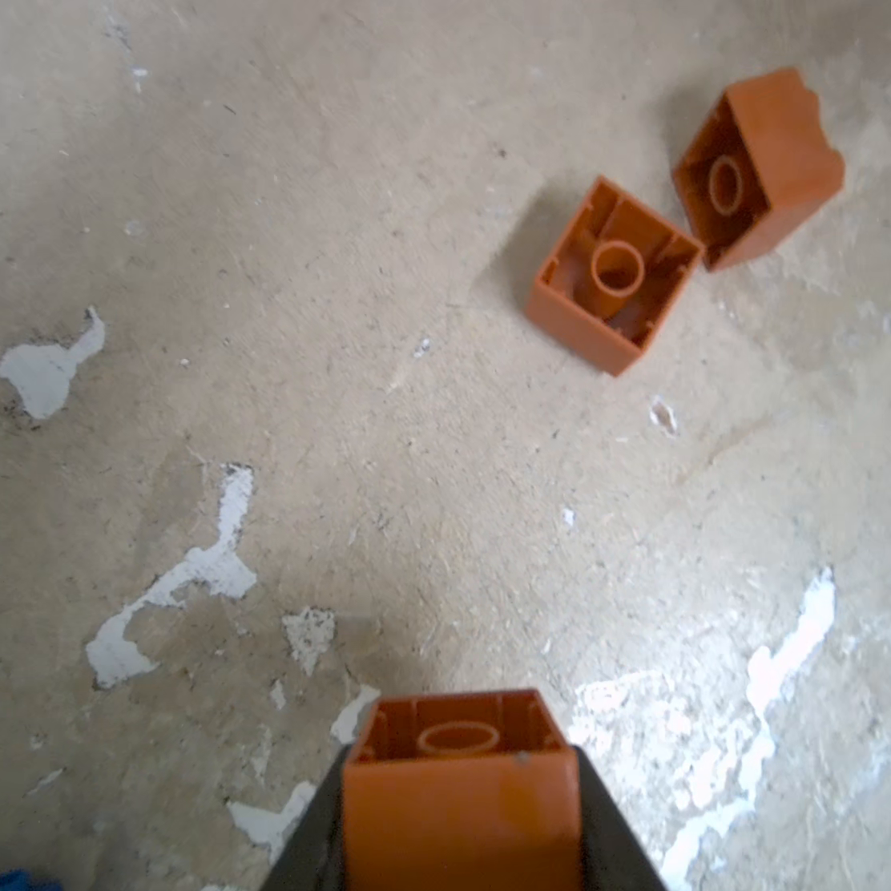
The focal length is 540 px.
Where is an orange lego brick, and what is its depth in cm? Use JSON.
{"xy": [459, 776], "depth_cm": 7.0}
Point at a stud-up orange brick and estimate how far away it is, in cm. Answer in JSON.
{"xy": [758, 171], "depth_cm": 12.8}
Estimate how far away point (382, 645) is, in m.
0.142
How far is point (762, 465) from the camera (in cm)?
15.2
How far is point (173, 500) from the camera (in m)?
0.143
